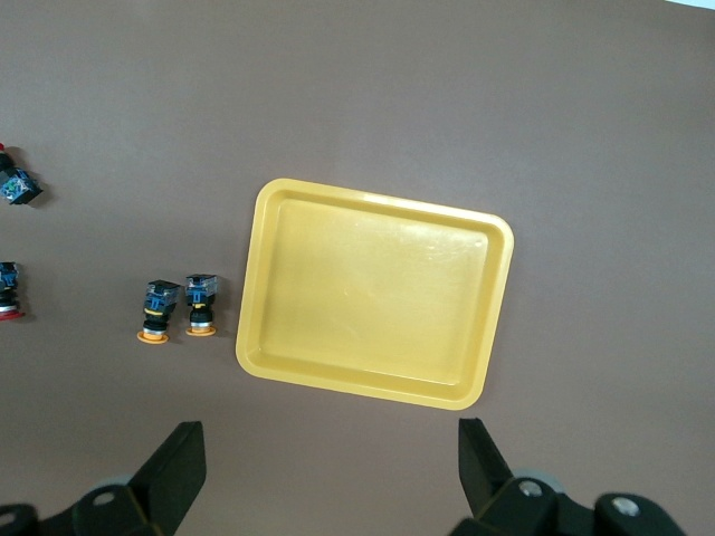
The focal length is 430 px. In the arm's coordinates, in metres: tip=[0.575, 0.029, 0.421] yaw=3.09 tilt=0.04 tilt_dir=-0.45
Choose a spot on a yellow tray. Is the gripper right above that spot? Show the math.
Yellow tray: pixel (373, 290)
Going straight down, the gripper lands at: (361, 282)
Offset right in the picture ≈ 0.016 m
Offset up in the picture ≈ -0.011 m
Picture right, in the arm's axes = (cos(yaw), sin(yaw)) = (cos(3.09), sin(3.09)) = (-0.999, 0.052)
Picture up, in the arm's axes = (-sin(yaw), cos(yaw)) = (-0.052, -0.999)
Move = offset right · picture right + offset up · picture up = 0.016 · (-0.999, 0.052) + (-0.011) · (-0.052, -0.999) = (-0.015, 0.012) m
New position = tip + move = (0.575, 0.029) + (-0.015, 0.012) = (0.560, 0.041) m
Length of the move = √((-0.015)² + 0.012²) = 0.019 m
Lined up (within 0.02 m)? 0.019 < 0.02, so yes
